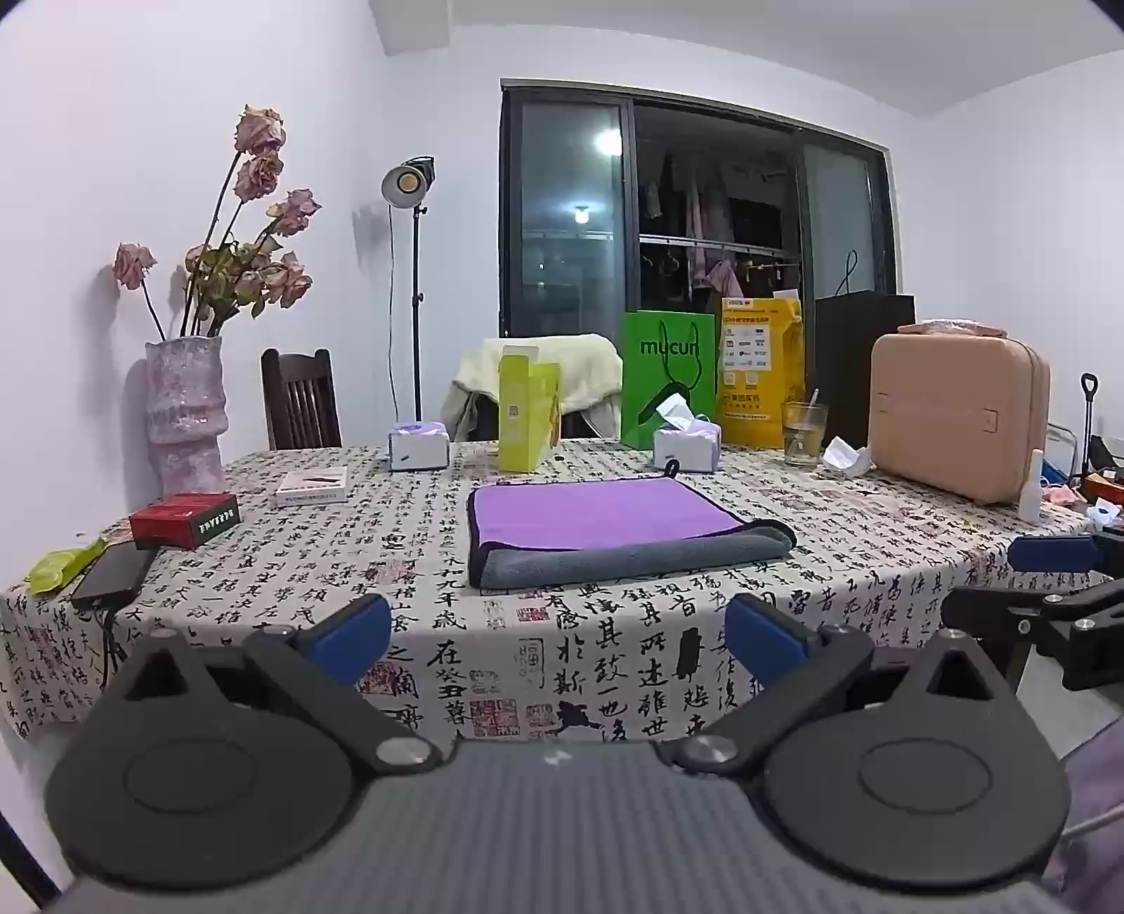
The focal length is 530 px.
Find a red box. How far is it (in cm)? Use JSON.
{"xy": [189, 519], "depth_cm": 46.4}
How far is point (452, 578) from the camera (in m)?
0.434
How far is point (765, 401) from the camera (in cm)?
101.3
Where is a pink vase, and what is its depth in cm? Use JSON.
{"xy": [185, 408], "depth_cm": 60.0}
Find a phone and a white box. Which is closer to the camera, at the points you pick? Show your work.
Phone: at (114, 578), depth ≈ 35.5 cm
White box: at (419, 446), depth ≈ 84.0 cm
Comparison: 35.5 < 84.0
Closer to the camera: phone
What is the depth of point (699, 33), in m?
2.103
